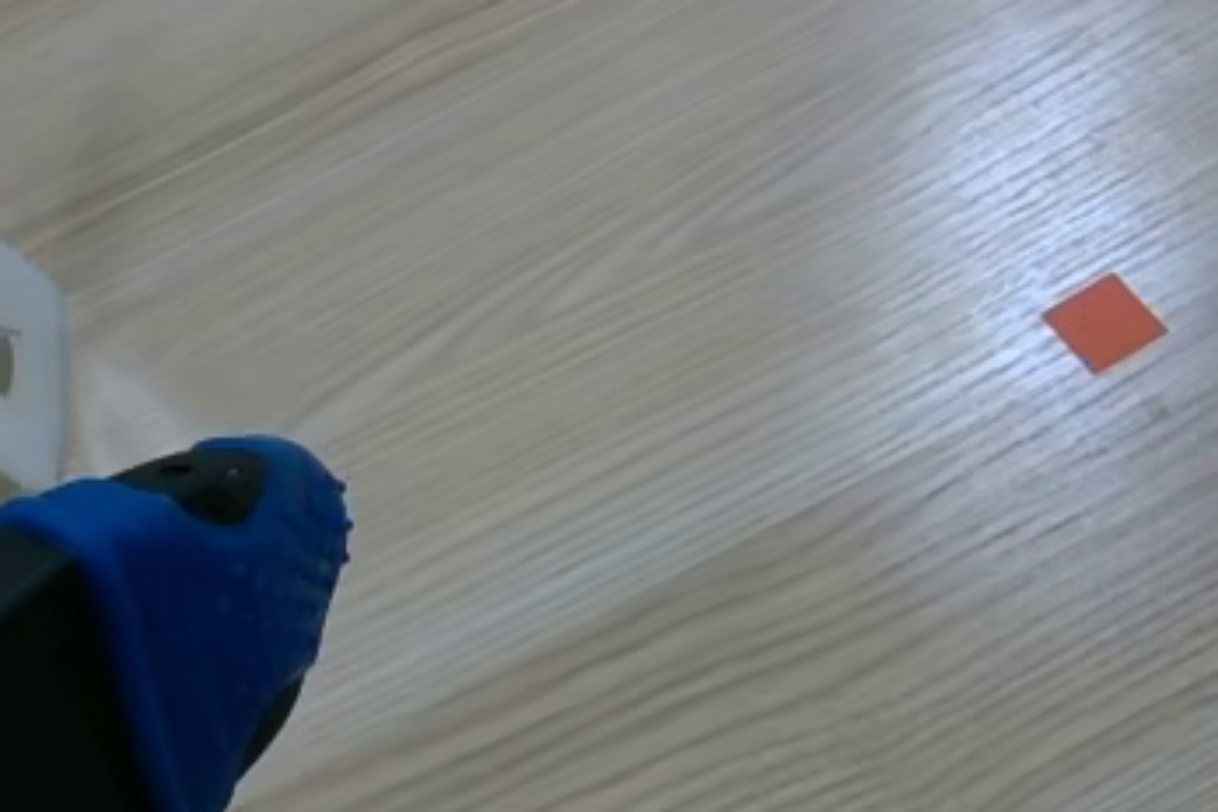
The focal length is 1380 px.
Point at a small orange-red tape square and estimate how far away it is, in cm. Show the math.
Location: (1104, 323)
Endpoints: (1068, 347), (1138, 301)
Apparent size = sqrt((1138 - 1068)^2 + (347 - 301)^2) = 84 px
Actual size ≈ 1.9 cm
Depth = focal length * actual size / apparent size = 1380 * 1.9 / 84 = 31.2 cm
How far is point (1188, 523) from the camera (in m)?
0.294
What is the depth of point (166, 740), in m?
0.091
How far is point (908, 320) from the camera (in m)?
0.324
